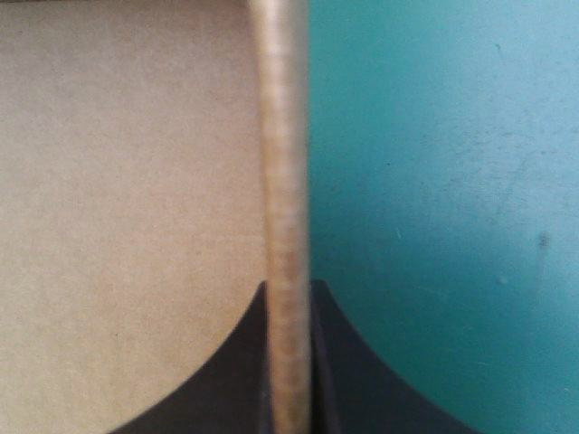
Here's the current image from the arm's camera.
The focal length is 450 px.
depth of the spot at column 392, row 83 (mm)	375
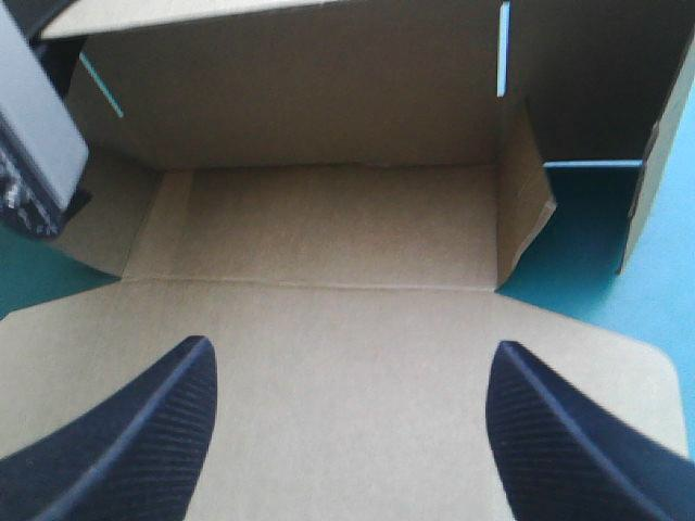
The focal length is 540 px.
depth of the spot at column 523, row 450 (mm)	100
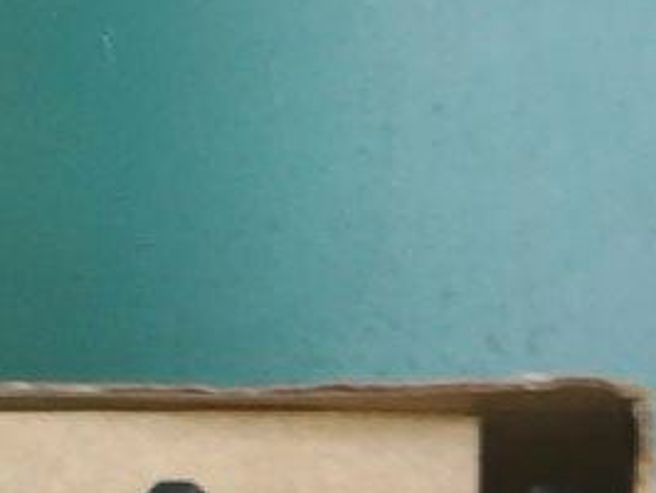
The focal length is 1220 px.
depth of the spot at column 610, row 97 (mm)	329
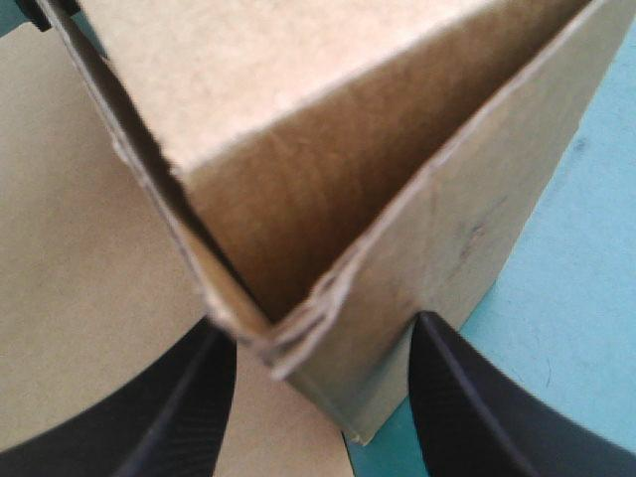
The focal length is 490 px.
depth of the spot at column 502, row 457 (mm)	66
